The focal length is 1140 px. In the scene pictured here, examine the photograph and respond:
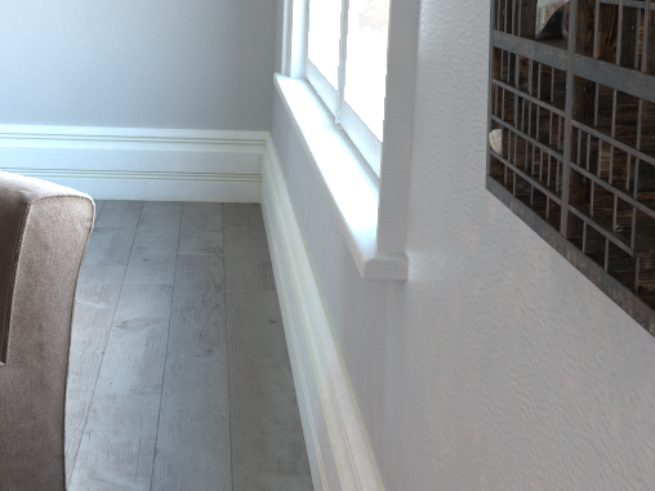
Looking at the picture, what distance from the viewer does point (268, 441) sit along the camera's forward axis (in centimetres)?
294

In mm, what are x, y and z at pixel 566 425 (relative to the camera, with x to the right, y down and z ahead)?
(202, 152, 983)

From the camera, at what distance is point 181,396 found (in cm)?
320

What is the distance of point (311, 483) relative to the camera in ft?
8.93

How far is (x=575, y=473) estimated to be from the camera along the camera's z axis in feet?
3.14

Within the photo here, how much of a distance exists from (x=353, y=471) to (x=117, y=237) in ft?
9.64

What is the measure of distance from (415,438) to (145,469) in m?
1.25

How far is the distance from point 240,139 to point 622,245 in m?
4.95

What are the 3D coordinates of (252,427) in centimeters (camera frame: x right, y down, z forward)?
(-20, 48, 302)

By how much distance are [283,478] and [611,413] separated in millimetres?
1940

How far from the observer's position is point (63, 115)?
18.0ft

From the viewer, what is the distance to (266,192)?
16.7ft

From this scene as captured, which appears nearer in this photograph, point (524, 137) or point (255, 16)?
point (524, 137)

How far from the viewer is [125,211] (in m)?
5.33

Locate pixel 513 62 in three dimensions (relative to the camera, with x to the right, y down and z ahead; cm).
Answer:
(15, -15, 95)

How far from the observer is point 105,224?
5.07 metres

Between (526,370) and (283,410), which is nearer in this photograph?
(526,370)

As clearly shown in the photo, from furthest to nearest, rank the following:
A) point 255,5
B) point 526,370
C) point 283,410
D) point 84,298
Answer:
point 255,5 → point 84,298 → point 283,410 → point 526,370

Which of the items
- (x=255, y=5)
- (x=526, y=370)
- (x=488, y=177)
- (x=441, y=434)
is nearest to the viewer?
(x=488, y=177)

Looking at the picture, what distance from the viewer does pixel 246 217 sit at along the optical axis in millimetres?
5344

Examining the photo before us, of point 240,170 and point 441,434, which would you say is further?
point 240,170

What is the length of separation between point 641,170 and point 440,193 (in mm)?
856

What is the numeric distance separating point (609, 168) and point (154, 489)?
210 cm
